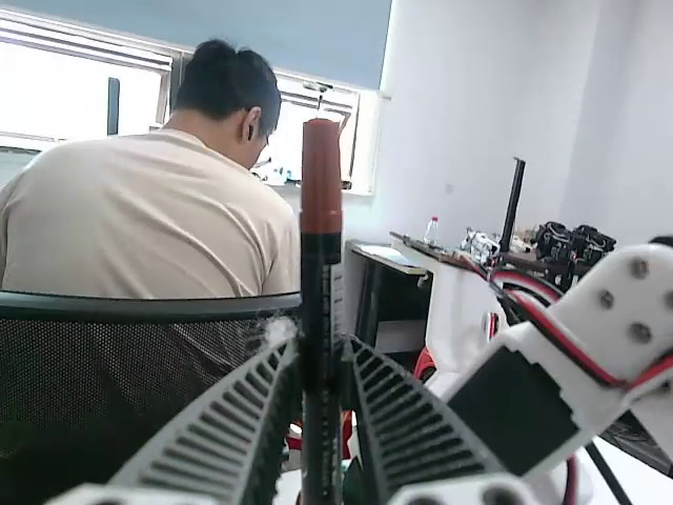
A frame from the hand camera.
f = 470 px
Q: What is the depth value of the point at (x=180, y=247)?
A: About 0.70 m
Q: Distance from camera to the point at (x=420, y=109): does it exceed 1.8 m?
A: Yes
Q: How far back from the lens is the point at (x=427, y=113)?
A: About 2.90 m
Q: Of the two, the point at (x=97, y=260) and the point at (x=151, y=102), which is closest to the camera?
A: The point at (x=97, y=260)
